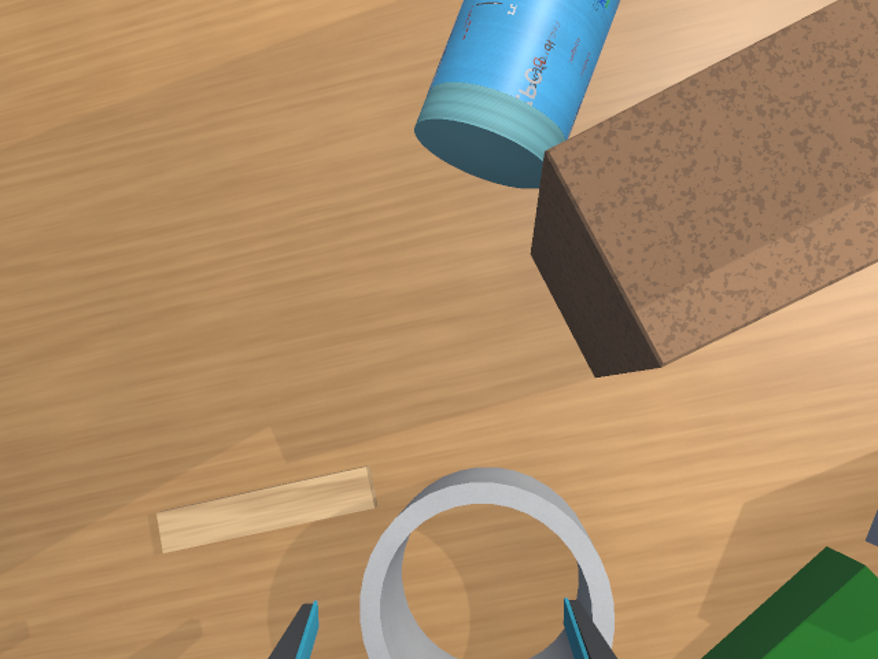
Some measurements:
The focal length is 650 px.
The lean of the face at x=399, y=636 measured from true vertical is 0°.
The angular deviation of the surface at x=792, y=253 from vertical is 90°.
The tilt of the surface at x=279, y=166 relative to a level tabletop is 0°.
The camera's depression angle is 82°.
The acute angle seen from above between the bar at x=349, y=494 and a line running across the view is 13°.
